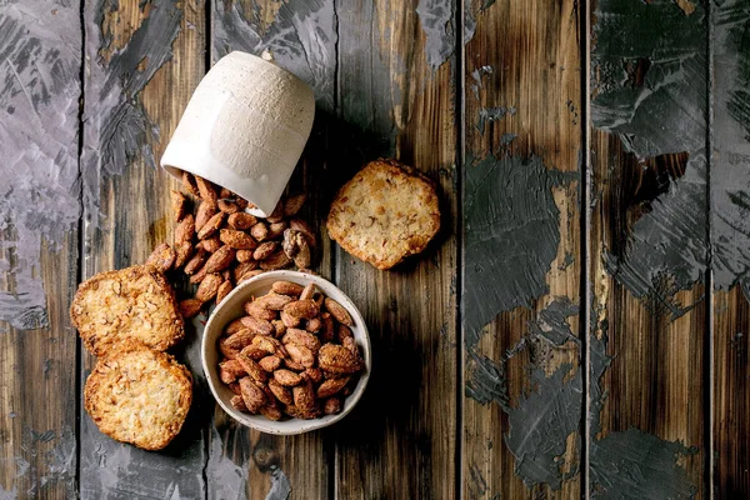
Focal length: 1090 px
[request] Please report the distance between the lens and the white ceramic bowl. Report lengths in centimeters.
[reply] 63.6 cm.
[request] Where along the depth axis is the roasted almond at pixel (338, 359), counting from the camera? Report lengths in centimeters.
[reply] It's roughly 60.9 cm from the lens.
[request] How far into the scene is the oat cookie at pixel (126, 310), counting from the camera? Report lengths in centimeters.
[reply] That's 64.1 cm.
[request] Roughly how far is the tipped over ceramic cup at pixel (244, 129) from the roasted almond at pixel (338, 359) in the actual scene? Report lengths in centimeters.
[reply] It comes to 13.7 cm.
